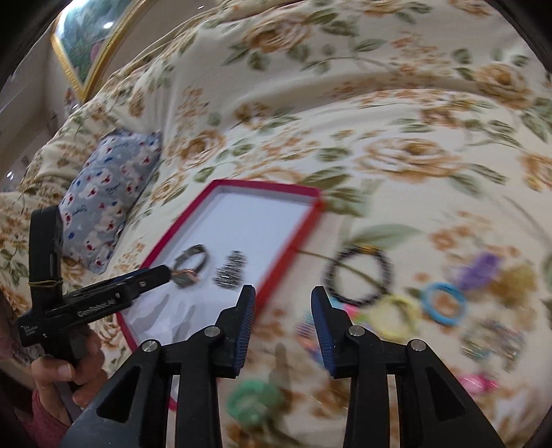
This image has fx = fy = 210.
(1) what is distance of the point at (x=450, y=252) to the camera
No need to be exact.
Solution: It's roughly 15 centimeters from the lens.
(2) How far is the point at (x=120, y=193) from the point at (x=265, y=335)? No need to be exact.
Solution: I'd say 68 centimeters.
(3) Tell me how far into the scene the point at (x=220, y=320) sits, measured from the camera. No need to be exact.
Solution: The camera is 9 centimeters from the point at (x=220, y=320).
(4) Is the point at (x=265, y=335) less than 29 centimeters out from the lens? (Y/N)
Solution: Y
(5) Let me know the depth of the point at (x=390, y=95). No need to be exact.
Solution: Maybe 35 centimeters.
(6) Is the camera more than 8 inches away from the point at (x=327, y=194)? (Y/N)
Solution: Y
